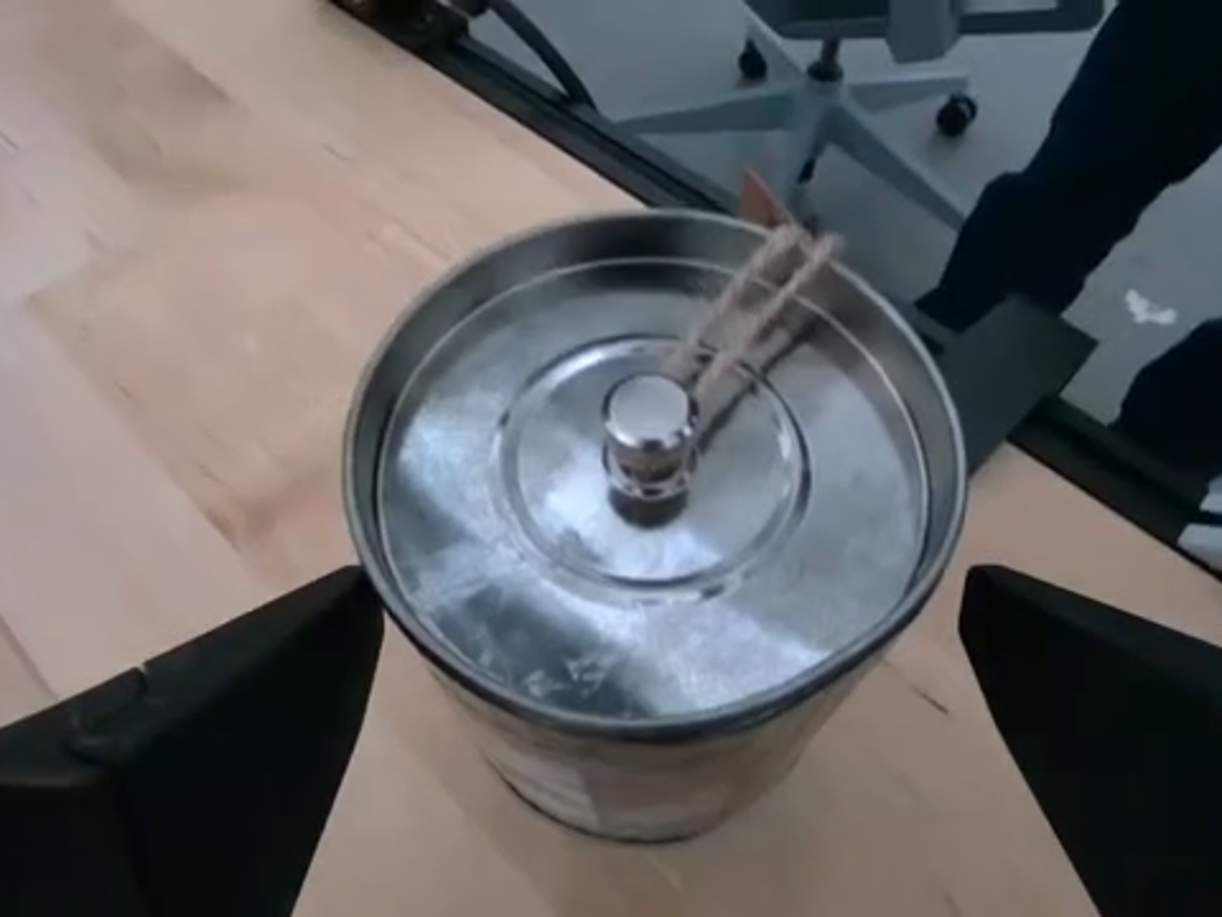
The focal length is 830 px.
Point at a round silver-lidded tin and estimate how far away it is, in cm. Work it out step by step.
Position in the image: (653, 556)
Opposite edges: (425, 656), (907, 327)
Apparent span = sqrt((907 - 425)**2 + (656 - 327)**2) = 584 px
True span ~ 7.6 cm
Depth = focal length * true span / apparent span = 830 * 7.6 / 584 = 10.8 cm
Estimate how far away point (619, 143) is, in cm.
27.1
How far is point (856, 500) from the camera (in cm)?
10.6
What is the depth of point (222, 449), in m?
0.210
